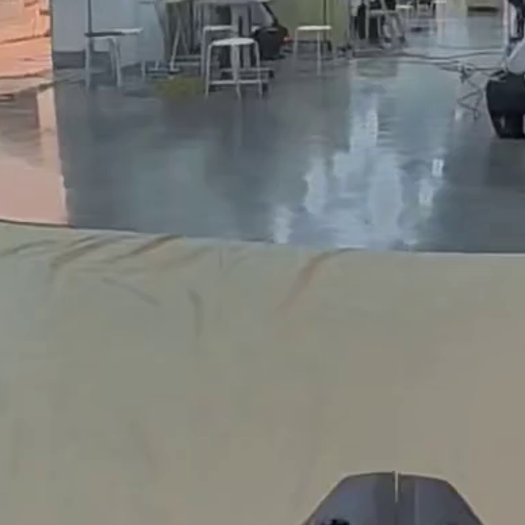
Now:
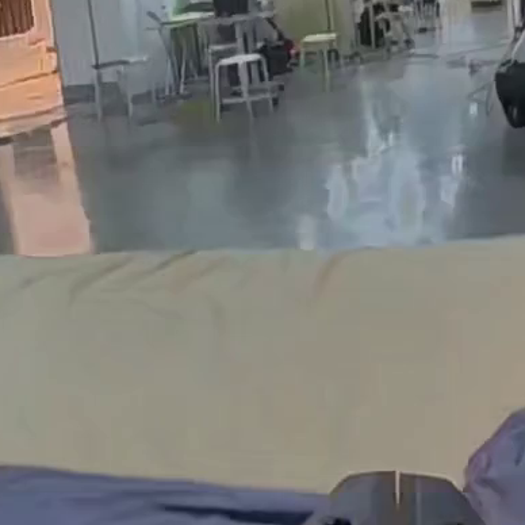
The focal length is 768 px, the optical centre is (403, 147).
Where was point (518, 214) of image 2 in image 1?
[497, 226]
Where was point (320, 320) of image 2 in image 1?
[300, 321]
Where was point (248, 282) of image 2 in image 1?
[230, 275]
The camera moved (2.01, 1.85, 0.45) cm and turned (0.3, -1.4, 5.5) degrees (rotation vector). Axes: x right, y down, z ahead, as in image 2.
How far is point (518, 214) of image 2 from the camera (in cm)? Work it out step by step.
Same point in image 1: (497, 226)
Lens distortion: small
Corrected for the turn = (497, 226) rotated by (-0.3, 1.4, -5.5) degrees = (524, 220)
Parallax in x = 524 - 518 = 6 px, too small to triangulate
Estimated depth ≈ 282.1 cm
